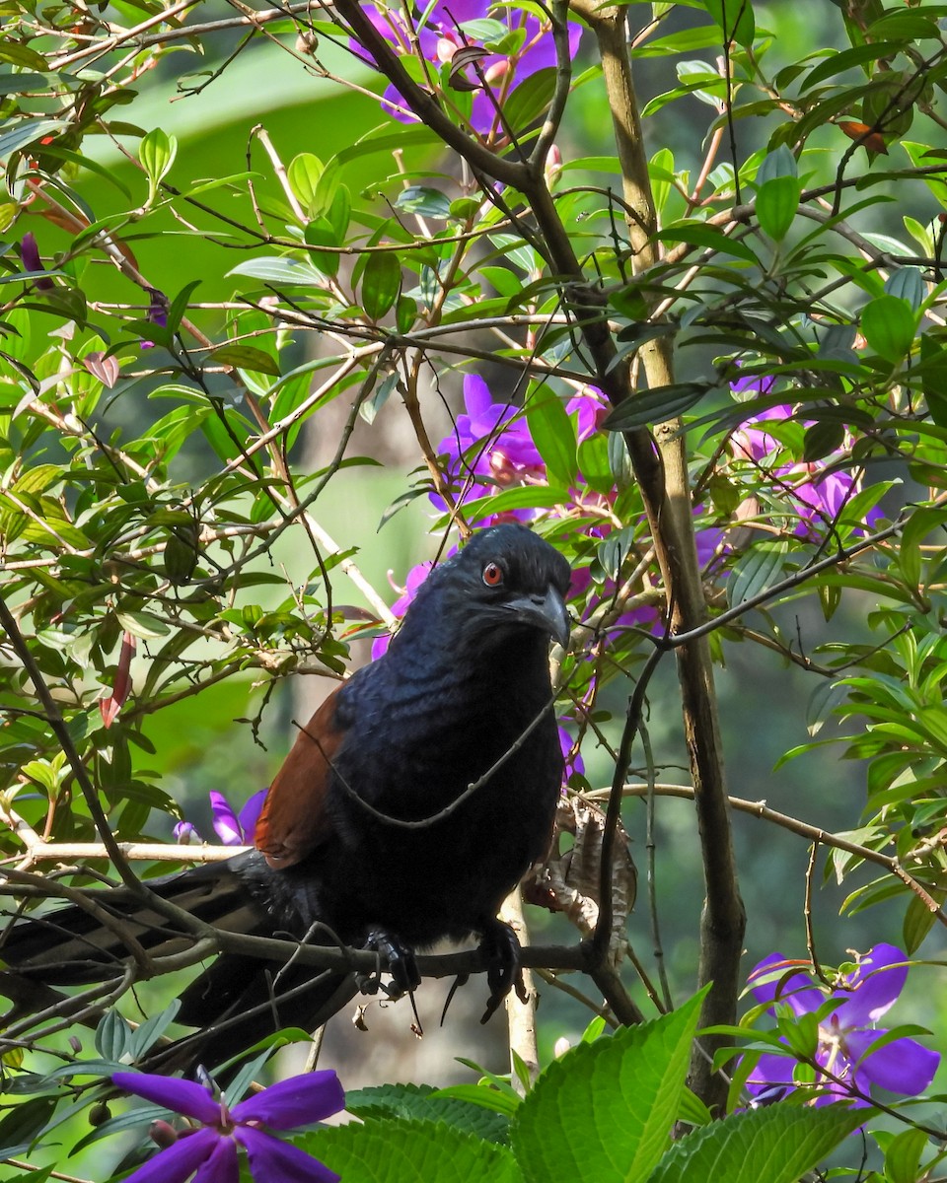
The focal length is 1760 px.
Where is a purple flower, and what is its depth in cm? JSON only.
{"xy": [844, 1029], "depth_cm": 68.9}
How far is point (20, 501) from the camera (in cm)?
77.6
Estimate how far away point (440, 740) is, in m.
0.838
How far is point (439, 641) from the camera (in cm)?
86.0
